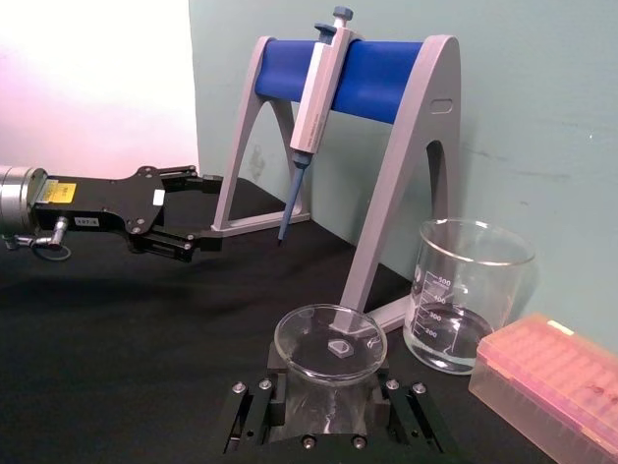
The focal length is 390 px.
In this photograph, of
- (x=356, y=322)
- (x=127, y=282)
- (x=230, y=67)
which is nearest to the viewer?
(x=356, y=322)

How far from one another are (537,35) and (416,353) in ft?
0.959

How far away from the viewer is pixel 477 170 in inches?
15.27

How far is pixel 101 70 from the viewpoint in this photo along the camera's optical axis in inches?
34.16

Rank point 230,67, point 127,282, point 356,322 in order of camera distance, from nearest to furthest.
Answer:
point 356,322 < point 127,282 < point 230,67

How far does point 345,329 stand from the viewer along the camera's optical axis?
16.0cm

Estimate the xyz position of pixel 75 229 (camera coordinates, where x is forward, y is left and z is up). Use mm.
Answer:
(321, 196, 2)

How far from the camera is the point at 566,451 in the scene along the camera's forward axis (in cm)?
26.4

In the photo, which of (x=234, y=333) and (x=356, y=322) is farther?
(x=234, y=333)

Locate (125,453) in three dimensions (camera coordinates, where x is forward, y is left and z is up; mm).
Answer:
(256, 123, -148)

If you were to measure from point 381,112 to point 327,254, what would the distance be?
0.244 m

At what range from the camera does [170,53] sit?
926 mm

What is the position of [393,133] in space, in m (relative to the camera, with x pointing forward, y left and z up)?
(0.316, -0.069, 0.081)

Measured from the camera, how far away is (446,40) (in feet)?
0.946

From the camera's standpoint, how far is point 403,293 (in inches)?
18.08

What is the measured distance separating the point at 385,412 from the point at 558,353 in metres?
0.233

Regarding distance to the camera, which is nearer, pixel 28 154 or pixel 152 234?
pixel 152 234

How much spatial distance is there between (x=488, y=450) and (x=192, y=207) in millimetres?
548

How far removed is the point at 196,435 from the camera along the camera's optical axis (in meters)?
0.271

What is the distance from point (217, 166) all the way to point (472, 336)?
772 mm

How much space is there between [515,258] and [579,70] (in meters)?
0.154

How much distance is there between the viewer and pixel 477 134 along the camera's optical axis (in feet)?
1.246
